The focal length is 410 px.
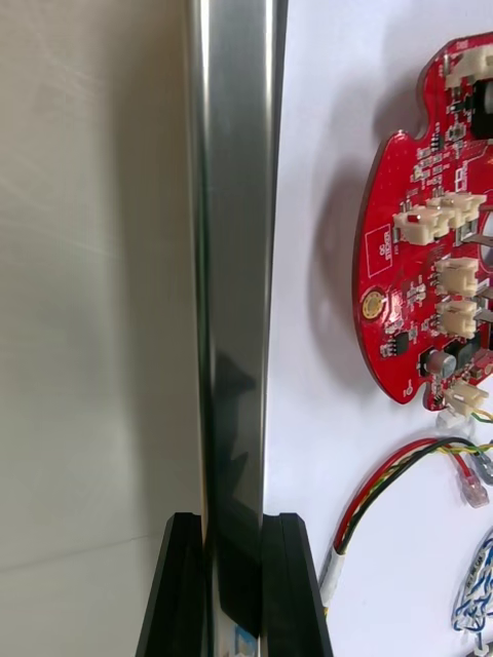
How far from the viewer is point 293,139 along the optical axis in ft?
0.36

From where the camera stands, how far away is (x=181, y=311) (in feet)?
0.36

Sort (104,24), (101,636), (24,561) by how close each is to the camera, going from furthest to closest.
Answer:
(101,636) → (24,561) → (104,24)

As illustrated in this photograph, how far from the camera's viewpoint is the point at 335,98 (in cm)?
10.9

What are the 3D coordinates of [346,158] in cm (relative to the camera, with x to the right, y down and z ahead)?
(3.1, -4.9, 11.6)

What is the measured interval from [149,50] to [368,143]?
0.211ft

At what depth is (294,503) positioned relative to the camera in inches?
6.28

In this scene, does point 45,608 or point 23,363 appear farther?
point 45,608

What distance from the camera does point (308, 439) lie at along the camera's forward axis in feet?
0.49

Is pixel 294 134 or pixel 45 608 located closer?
pixel 294 134

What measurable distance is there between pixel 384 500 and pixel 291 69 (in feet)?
0.55

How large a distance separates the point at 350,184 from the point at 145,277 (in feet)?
0.22

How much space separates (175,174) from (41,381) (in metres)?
0.06

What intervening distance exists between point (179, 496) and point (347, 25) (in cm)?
14.5

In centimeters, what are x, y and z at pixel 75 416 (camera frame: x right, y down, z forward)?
(-4.5, 2.4, 11.2)

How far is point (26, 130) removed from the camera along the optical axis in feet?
0.28

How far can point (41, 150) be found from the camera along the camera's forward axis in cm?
8.8

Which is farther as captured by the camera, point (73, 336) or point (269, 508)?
point (269, 508)

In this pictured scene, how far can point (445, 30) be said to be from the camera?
0.11 meters

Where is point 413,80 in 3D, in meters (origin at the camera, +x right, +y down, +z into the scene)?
(0.050, -0.071, 0.114)

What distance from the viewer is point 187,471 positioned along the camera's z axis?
0.13 metres

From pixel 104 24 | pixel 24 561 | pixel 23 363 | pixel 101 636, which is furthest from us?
pixel 101 636

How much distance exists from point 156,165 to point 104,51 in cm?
2.4
